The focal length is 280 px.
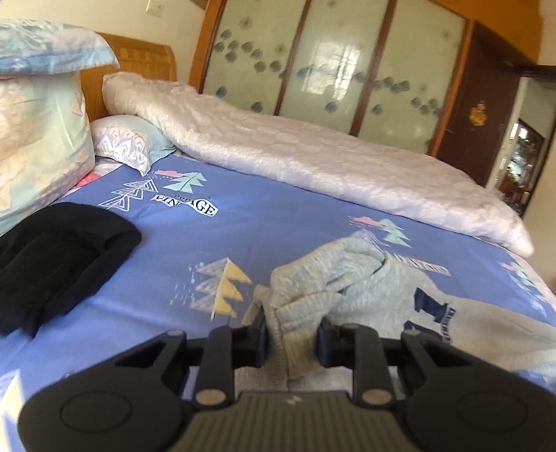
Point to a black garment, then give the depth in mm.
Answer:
(53, 264), 281 mm

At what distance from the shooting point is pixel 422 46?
1.703 metres

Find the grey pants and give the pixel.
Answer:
[362, 286]

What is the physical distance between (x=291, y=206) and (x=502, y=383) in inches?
27.59

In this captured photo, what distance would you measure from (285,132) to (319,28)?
48.55 inches

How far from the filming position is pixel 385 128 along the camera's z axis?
6.716 feet

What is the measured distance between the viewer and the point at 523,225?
2.919 ft

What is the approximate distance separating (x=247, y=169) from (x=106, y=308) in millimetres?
648

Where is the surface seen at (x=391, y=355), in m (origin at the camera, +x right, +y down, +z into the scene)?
(0.039, 0.044, 0.084)

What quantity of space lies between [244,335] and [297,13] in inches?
91.98

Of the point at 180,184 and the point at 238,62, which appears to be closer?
the point at 180,184

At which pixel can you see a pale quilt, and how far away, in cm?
(324, 158), 102.6 cm

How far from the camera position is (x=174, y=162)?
0.846 m

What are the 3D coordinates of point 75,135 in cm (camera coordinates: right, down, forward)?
(-48.7, -22.7, 52.5)

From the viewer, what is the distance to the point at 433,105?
1.907 metres

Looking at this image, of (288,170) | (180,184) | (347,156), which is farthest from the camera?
(347,156)

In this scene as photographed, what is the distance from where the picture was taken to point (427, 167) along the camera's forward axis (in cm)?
126.4

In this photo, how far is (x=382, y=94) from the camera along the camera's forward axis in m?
1.935

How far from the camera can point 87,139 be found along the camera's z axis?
58.0 centimetres

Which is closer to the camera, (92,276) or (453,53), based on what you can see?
(92,276)
